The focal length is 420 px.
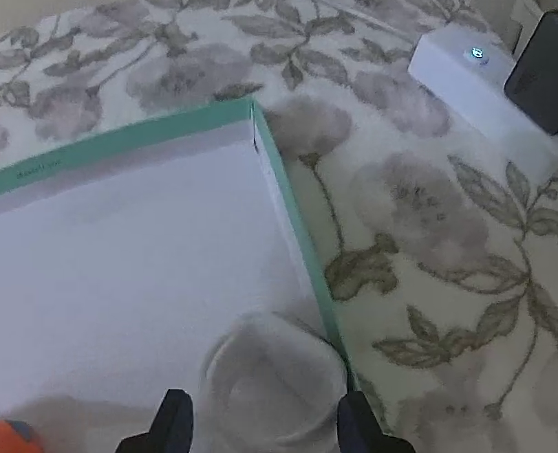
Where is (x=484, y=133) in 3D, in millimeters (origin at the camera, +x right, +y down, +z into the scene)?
(127, -62, 237)

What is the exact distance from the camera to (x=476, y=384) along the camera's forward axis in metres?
0.166

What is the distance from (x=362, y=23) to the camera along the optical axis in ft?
0.953

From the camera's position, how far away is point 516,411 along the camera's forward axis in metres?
0.159

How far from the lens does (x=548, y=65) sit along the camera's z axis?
0.179 m

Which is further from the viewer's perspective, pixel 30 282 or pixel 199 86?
pixel 199 86

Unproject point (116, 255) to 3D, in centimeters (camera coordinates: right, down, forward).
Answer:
(-7.6, 1.2, 19.0)

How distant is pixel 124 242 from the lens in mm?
193

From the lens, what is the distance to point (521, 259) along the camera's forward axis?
0.198m

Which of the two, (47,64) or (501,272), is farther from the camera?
(47,64)

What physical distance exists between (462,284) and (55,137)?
24.3cm

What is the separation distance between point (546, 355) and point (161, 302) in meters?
0.187

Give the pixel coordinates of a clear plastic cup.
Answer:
(271,383)

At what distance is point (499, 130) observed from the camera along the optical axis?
0.227 metres

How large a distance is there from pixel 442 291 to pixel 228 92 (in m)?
0.164

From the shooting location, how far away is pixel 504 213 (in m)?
0.211

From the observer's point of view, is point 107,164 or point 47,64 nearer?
point 107,164

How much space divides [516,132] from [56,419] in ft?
0.929
